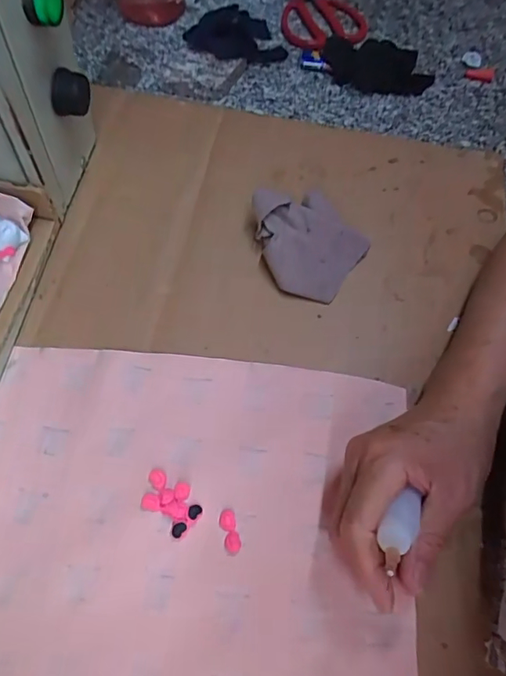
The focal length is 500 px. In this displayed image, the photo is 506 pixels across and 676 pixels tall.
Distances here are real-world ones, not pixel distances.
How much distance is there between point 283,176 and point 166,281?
0.149 m

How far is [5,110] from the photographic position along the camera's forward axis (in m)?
0.305

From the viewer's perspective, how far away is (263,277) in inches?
15.57

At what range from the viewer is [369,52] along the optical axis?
52.4 cm

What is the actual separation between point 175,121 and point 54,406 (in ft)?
0.983

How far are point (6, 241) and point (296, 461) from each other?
9.93 inches

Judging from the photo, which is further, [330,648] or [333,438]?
[333,438]

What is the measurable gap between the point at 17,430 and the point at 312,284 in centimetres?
23.5

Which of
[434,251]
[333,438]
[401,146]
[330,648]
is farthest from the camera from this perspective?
[401,146]

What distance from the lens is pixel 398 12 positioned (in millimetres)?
586

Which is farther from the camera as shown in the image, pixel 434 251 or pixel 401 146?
pixel 401 146

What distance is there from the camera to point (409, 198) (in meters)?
0.447

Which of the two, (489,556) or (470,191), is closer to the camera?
(489,556)

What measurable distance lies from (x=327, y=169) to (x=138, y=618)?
1.260 feet

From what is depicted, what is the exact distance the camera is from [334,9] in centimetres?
59.0

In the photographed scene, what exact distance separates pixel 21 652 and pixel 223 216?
0.337 m

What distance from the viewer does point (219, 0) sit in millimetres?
598

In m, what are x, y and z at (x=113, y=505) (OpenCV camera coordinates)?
(-0.087, 0.105, 0.312)

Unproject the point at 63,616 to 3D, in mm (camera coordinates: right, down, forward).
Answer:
(-108, 158, 284)

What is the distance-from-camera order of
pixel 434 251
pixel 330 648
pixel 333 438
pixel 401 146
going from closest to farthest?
pixel 330 648 < pixel 333 438 < pixel 434 251 < pixel 401 146

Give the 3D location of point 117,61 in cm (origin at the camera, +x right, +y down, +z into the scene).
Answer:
(-14.2, -28.9, 52.2)

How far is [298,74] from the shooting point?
0.529m

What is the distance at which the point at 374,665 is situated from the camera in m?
0.281
